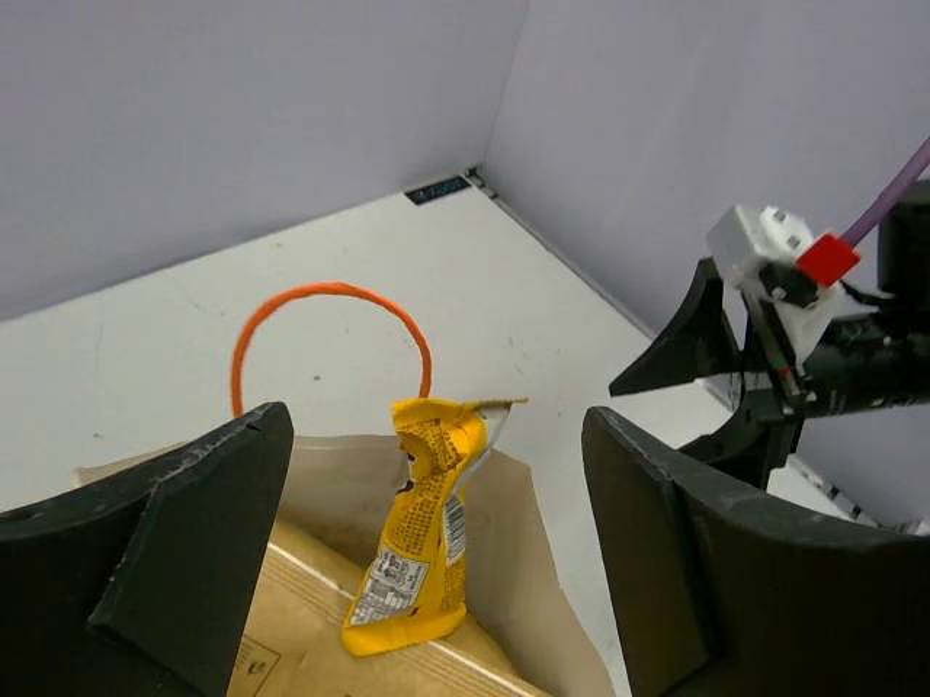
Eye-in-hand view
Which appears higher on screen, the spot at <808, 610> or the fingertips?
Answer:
the fingertips
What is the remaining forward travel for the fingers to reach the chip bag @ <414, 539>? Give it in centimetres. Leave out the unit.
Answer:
1.0
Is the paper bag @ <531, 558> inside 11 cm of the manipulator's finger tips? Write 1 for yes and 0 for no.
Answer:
0
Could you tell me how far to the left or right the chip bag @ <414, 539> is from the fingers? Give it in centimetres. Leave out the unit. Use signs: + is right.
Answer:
-1.1
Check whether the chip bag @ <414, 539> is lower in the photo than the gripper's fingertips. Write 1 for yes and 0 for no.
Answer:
1
